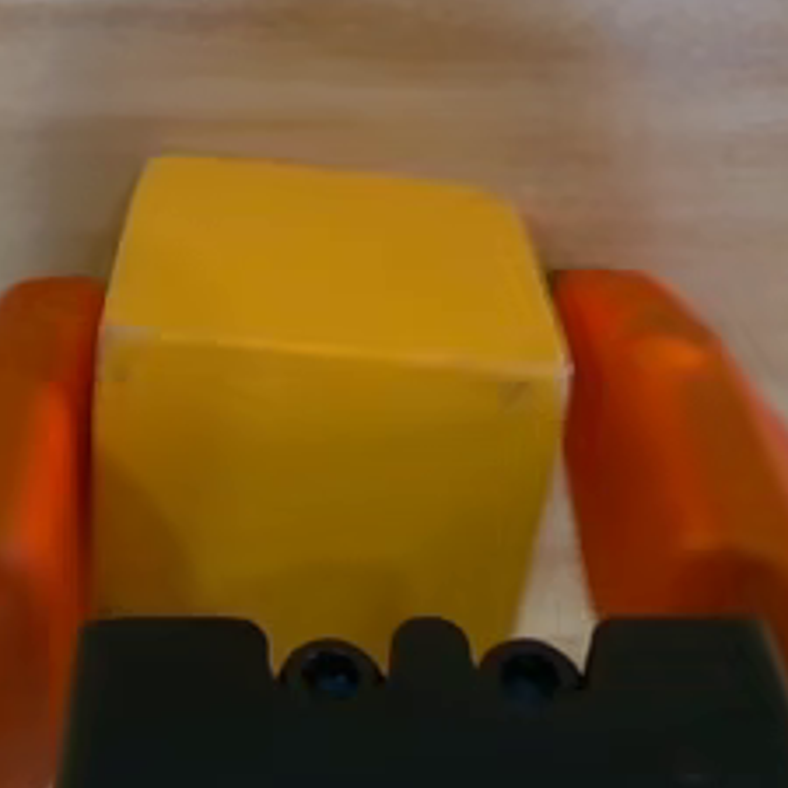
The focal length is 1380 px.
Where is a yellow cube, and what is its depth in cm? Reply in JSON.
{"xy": [330, 372], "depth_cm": 11.3}
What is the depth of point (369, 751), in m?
0.073
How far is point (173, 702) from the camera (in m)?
0.075
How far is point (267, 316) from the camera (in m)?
0.115
